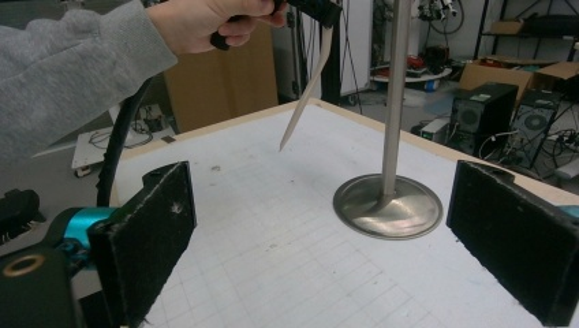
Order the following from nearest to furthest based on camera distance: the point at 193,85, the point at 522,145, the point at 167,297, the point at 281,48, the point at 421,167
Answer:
the point at 167,297 < the point at 421,167 < the point at 522,145 < the point at 193,85 < the point at 281,48

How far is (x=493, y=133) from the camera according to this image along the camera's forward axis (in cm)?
168.0

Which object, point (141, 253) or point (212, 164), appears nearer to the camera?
point (141, 253)

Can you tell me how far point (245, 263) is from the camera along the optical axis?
348mm

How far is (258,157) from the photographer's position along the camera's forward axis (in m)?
0.578

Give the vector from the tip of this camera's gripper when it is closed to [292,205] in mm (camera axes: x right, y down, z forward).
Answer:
(-4, 56, 325)

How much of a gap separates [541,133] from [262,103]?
170.7 cm

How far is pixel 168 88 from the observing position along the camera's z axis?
1.958 m

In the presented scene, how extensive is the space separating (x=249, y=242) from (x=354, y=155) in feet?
0.886

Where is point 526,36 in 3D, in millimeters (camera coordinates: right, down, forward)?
(2212, -1186, 2750)

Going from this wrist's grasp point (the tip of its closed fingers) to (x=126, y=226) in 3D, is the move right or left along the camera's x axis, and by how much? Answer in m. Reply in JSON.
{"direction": "left", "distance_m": 0.043}

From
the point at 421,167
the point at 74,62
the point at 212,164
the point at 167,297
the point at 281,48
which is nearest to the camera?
the point at 74,62

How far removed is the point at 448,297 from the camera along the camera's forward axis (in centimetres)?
28.8

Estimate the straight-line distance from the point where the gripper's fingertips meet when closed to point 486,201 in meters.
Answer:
0.056

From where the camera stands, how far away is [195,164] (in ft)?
1.889

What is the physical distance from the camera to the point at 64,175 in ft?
7.143

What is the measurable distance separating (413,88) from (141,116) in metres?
2.628

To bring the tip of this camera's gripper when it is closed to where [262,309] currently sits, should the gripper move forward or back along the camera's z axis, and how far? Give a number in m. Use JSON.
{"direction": "forward", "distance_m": 0.182}

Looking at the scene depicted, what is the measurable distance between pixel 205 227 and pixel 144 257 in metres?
0.360

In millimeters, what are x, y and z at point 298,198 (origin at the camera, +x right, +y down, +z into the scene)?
(14, 54, 449)

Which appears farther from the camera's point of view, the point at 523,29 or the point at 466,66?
the point at 523,29

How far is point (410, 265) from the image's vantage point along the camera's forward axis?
0.324 m

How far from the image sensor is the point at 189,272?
1.128 ft

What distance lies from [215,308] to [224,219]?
0.464 ft

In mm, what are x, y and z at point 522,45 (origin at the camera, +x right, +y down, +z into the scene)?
(2334, -1177, 2952)

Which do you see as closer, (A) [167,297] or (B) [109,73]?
(B) [109,73]

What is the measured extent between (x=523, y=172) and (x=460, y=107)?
45.4 cm
